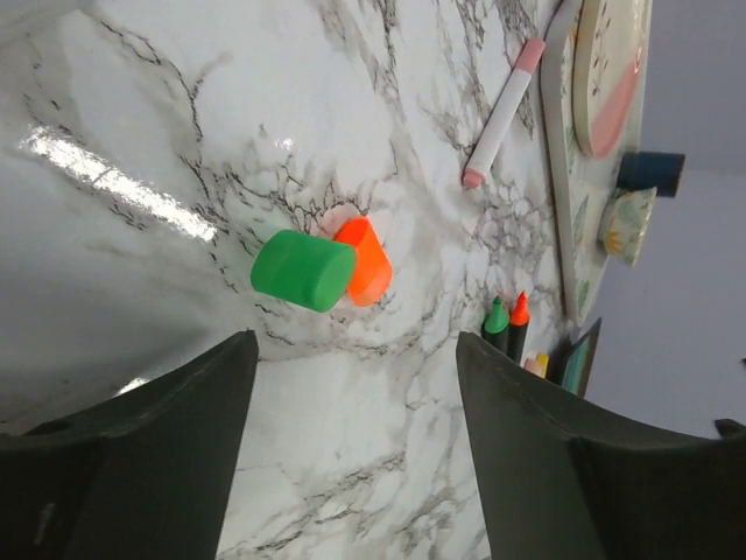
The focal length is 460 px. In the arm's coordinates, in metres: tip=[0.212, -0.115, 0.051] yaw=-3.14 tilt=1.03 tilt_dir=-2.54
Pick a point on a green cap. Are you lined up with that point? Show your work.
Green cap: at (301, 268)
Going straight down, the gripper lands at: (267, 311)
Error right in the image ≈ -0.002 m
Error up in the image ≈ 0.022 m
Image right, in the arm's axes = (cos(yaw), sin(yaw)) = (cos(-3.14), sin(-3.14)) = (-1.000, -0.002)
Image up, in the arm's axes = (-sin(yaw), cos(yaw)) = (0.002, -1.000)
Move = error right · image right + error up · image up = -0.002 · (-1.000, -0.002) + 0.022 · (0.002, -1.000) = (0.002, -0.022) m
Target = tip + move = (0.212, -0.115) + (0.002, -0.022) = (0.214, -0.137) m
Distance to move = √(0.002² + (-0.022)²) = 0.022 m
Lined up (within 0.02 m)? 0.022 ≥ 0.02, so no
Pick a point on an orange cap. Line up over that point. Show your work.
Orange cap: at (371, 277)
Going straight down, the gripper lands at: (267, 311)
Error right in the image ≈ 0.045 m
Error up in the image ≈ 0.004 m
Image right, in the arm's axes = (cos(yaw), sin(yaw)) = (cos(-3.14), sin(-3.14)) = (-1.000, -0.002)
Image up, in the arm's axes = (-sin(yaw), cos(yaw)) = (0.002, -1.000)
Move = error right · image right + error up · image up = 0.045 · (-1.000, -0.002) + 0.004 · (0.002, -1.000) = (-0.045, -0.004) m
Target = tip + move = (0.212, -0.115) + (-0.045, -0.004) = (0.167, -0.119) m
Distance to move = √((-0.045)² + (-0.004)²) = 0.045 m
Lined up already (within 0.02 m)? 0.045 ≥ 0.02, so no
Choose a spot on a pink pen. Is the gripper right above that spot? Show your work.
Pink pen: at (485, 152)
Going straight down, the gripper lands at: (267, 311)
Error right in the image ≈ 0.168 m
Error up in the image ≈ 0.047 m
Image right, in the arm's axes = (cos(yaw), sin(yaw)) = (cos(-3.14), sin(-3.14)) = (-1.000, -0.002)
Image up, in the arm's axes = (-sin(yaw), cos(yaw)) = (0.002, -1.000)
Move = error right · image right + error up · image up = 0.168 · (-1.000, -0.002) + 0.047 · (0.002, -1.000) = (-0.168, -0.047) m
Target = tip + move = (0.212, -0.115) + (-0.168, -0.047) = (0.044, -0.162) m
Distance to move = √((-0.168)² + (-0.047)²) = 0.174 m
Lined up (within 0.02 m)? 0.174 ≥ 0.02, so no
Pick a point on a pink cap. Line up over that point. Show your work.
Pink cap: at (527, 63)
Going straight down, the gripper lands at: (267, 311)
Error right in the image ≈ 0.225 m
Error up in the image ≈ 0.100 m
Image right, in the arm's axes = (cos(yaw), sin(yaw)) = (cos(-3.14), sin(-3.14)) = (-1.000, -0.002)
Image up, in the arm's axes = (-sin(yaw), cos(yaw)) = (0.002, -1.000)
Move = error right · image right + error up · image up = 0.225 · (-1.000, -0.002) + 0.100 · (0.002, -1.000) = (-0.225, -0.100) m
Target = tip + move = (0.212, -0.115) + (-0.225, -0.100) = (-0.013, -0.215) m
Distance to move = √((-0.225)² + (-0.100)²) = 0.246 m
Lined up already (within 0.02 m)? 0.246 ≥ 0.02, so no
